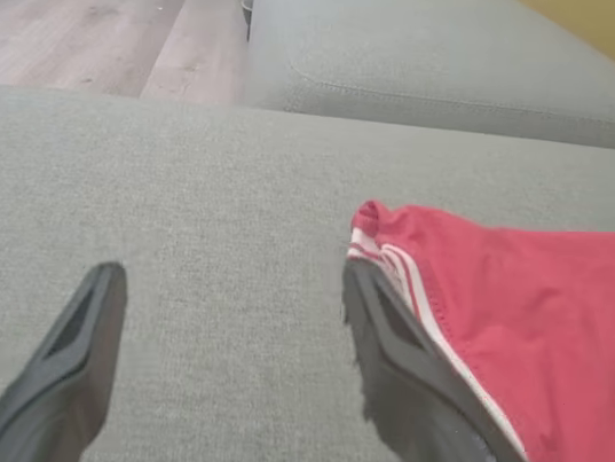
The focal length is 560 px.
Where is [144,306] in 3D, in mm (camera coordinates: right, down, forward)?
(-74, 35, 249)

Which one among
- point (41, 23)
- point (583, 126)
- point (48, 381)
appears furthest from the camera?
point (41, 23)

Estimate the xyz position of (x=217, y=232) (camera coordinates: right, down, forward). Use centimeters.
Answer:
(-5.0, 0.0, 30.3)

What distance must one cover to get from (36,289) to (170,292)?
0.062m

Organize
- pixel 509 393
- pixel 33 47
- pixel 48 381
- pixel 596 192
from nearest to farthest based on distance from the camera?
1. pixel 48 381
2. pixel 509 393
3. pixel 596 192
4. pixel 33 47

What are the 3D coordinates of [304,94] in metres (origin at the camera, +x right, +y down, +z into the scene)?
(-0.006, -0.168, 0.694)

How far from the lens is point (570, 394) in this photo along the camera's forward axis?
231mm

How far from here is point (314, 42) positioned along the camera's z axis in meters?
0.755

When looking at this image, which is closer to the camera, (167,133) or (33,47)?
(167,133)

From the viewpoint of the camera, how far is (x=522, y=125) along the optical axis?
0.718 metres

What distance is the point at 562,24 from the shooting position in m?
1.184

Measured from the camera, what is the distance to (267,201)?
0.337 metres

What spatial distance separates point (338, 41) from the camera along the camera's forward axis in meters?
0.752

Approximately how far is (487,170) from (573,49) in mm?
594

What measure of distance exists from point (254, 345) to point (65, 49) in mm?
1579

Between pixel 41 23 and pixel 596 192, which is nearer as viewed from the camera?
pixel 596 192

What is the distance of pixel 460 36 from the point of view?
830 mm

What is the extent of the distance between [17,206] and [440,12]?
822 millimetres

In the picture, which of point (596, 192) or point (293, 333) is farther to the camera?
point (596, 192)

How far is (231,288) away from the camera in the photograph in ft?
0.882

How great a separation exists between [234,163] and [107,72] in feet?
4.086

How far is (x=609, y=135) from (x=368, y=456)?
0.663m

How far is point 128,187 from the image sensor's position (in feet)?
1.067
